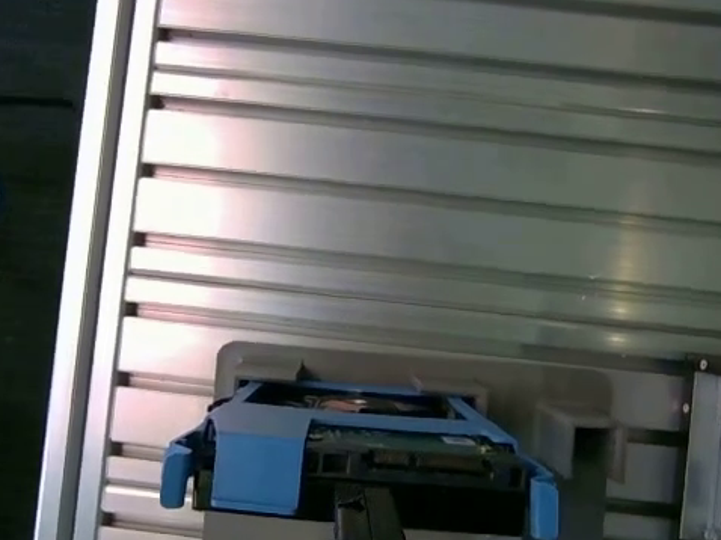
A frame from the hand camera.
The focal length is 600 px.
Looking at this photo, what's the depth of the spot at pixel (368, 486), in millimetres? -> 177 millimetres
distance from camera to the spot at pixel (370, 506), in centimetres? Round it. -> 14 centimetres
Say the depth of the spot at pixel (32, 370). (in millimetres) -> 1093 millimetres
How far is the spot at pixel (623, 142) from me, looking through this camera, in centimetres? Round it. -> 34 centimetres
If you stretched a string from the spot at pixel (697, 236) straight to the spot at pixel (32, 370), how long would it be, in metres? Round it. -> 1.12 metres
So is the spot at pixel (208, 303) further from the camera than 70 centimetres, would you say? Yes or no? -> No
